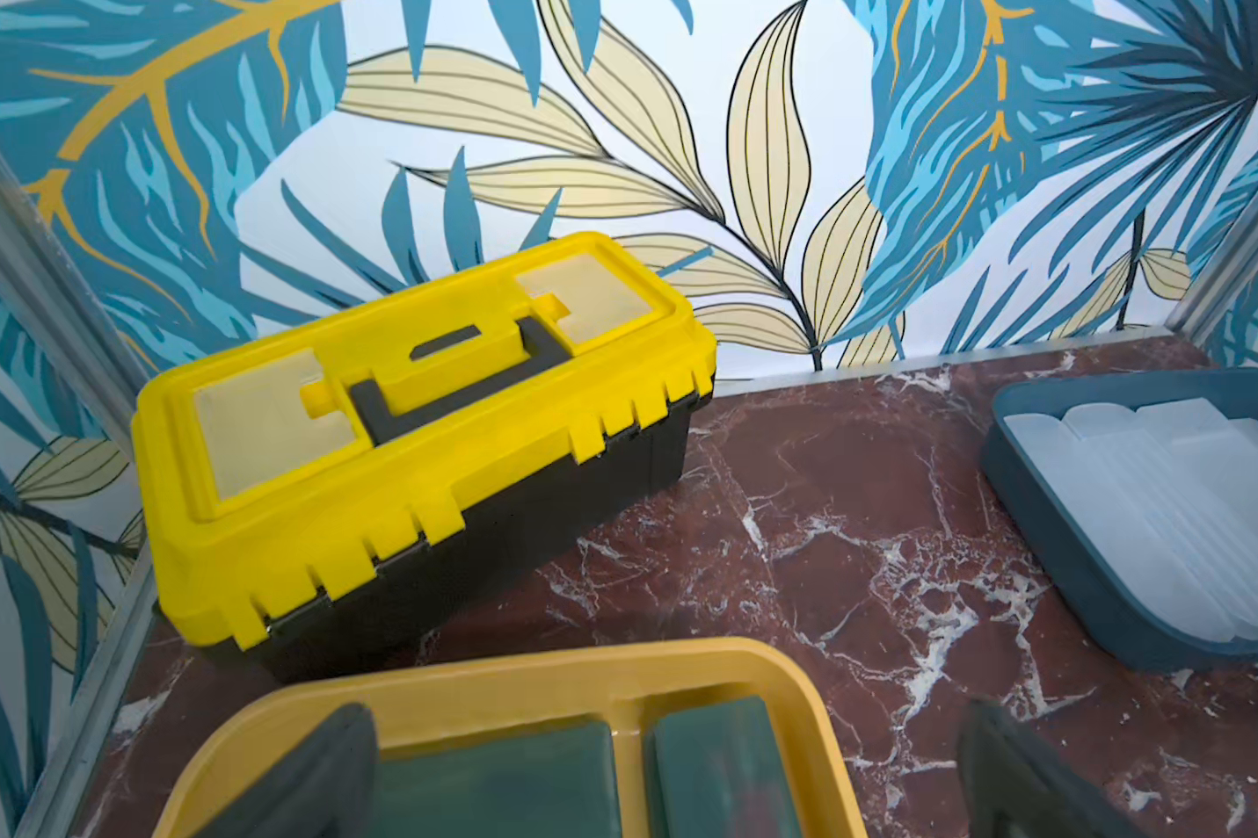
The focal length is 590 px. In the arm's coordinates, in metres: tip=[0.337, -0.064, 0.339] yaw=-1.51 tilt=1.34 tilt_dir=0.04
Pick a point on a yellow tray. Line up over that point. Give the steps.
Yellow tray: pixel (457, 704)
Where the gripper would land: below the picture
Error right in the picture ≈ -0.105 m
Error up in the picture ≈ 0.121 m
Picture right, in the arm's axes = (cos(yaw), sin(yaw)) = (cos(-1.51), sin(-1.51)) = (0.061, -0.998)
Picture up, in the arm's axes = (-sin(yaw), cos(yaw)) = (0.998, 0.061)
Move = error right · picture right + error up · picture up = -0.105 · (0.061, -0.998) + 0.121 · (0.998, 0.061) = (0.114, 0.112) m
Target = tip + move = (0.337, -0.064) + (0.114, 0.112) = (0.451, 0.048) m
Distance to move = √(0.114² + 0.112²) = 0.160 m
Lined up before moving (within 0.02 m)? 0.160 ≥ 0.02, so no
